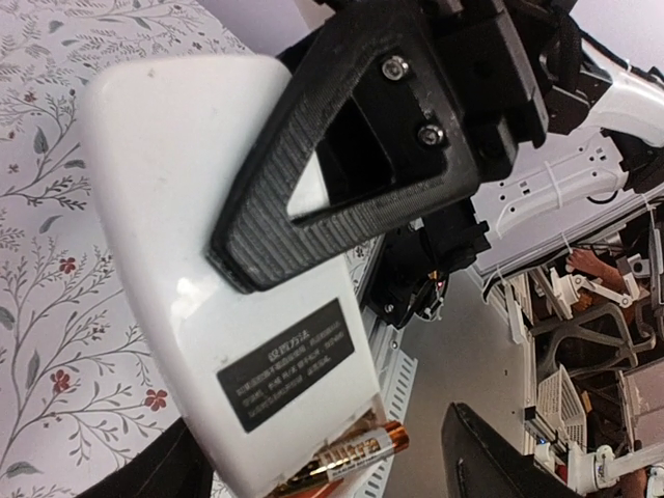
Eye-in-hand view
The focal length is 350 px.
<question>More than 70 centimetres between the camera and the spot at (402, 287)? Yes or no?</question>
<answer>No.</answer>
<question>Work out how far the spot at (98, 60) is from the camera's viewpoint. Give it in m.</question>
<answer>Approximately 0.308 metres.</answer>
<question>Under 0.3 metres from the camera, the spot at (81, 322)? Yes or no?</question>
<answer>Yes.</answer>
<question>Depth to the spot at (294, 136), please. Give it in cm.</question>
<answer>Approximately 7.0 centimetres.</answer>
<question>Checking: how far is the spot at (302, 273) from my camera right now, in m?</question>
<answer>Approximately 0.073 metres.</answer>
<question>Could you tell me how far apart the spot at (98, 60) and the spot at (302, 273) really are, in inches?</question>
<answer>Approximately 16.2 inches.</answer>
